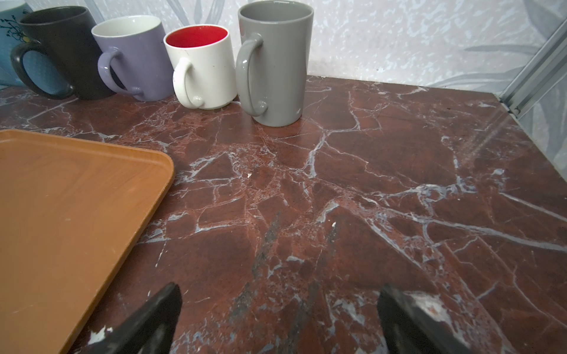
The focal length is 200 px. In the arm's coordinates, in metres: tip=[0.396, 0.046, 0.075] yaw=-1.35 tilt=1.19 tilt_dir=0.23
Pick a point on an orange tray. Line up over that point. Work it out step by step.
Orange tray: at (83, 192)
Spot straight below the gripper: (275, 317)
Offset right in the picture ≈ -0.199 m
Offset up in the picture ≈ 0.103 m
Picture right, in the arm's axes = (cos(yaw), sin(yaw)) = (cos(-1.35), sin(-1.35)) = (0.219, -0.976)
Picture up, in the arm's axes = (-sin(yaw), cos(yaw)) = (0.976, 0.219)
Move = offset right × picture right + offset up × picture up = -0.199 × (0.219, -0.976) + 0.103 × (0.976, 0.219) = (0.057, 0.217) m
New position = tip + move = (0.396, 0.046) + (0.057, 0.217) = (0.453, 0.263) m
Length of the move = √(0.057² + 0.217²) = 0.224 m
Already lined up (within 0.02 m)? 0.224 ≥ 0.02, so no
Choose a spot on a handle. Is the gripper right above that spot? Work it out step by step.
Handle: at (255, 41)
Spot straight below the gripper: (275, 317)
Offset right in the picture ≈ -0.018 m
Offset up in the picture ≈ 0.193 m
Picture right, in the arm's axes = (cos(yaw), sin(yaw)) = (cos(-1.35), sin(-1.35)) = (0.219, -0.976)
Picture up, in the arm's axes = (-sin(yaw), cos(yaw)) = (0.976, 0.219)
Move = offset right × picture right + offset up × picture up = -0.018 × (0.219, -0.976) + 0.193 × (0.976, 0.219) = (0.184, 0.060) m
New position = tip + move = (0.396, 0.046) + (0.184, 0.060) = (0.580, 0.106) m
Length of the move = √(0.184² + 0.060²) = 0.194 m
Lined up (within 0.02 m)? 0.194 ≥ 0.02, so no
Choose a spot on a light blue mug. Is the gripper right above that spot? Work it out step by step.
Light blue mug: at (46, 76)
Spot straight below the gripper: (275, 317)
Offset right in the picture ≈ -0.347 m
Offset up in the picture ≈ 0.286 m
Picture right, in the arm's axes = (cos(yaw), sin(yaw)) = (cos(-1.35), sin(-1.35)) = (0.219, -0.976)
Picture up, in the arm's axes = (-sin(yaw), cos(yaw)) = (0.976, 0.219)
Move = offset right × picture right + offset up × picture up = -0.347 × (0.219, -0.976) + 0.286 × (0.976, 0.219) = (0.203, 0.401) m
New position = tip + move = (0.396, 0.046) + (0.203, 0.401) = (0.599, 0.447) m
Length of the move = √(0.203² + 0.401²) = 0.449 m
Lined up (within 0.02 m)? 0.449 ≥ 0.02, so no
